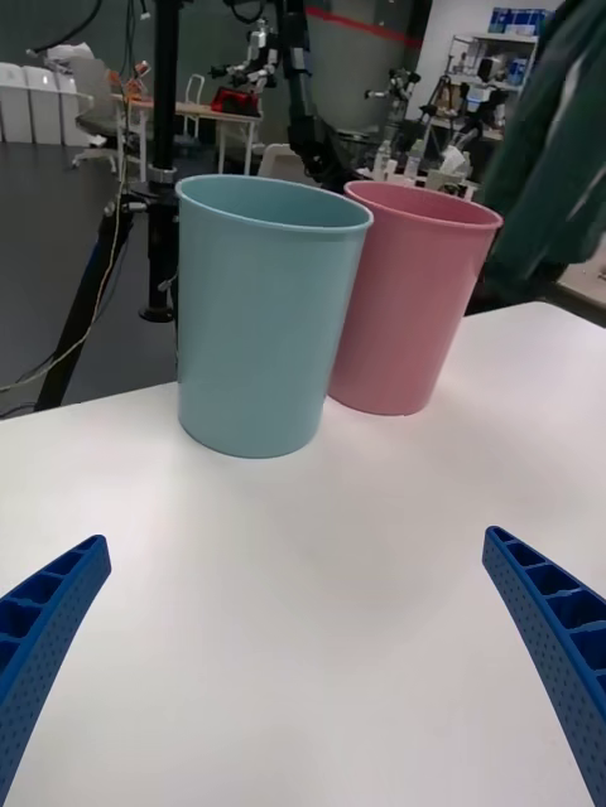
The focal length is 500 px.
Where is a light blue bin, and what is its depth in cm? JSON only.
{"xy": [264, 293], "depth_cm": 37.8}
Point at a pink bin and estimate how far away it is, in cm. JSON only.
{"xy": [417, 270], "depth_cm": 46.9}
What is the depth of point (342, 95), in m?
7.193
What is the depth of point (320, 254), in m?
0.369
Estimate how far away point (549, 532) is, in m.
0.452
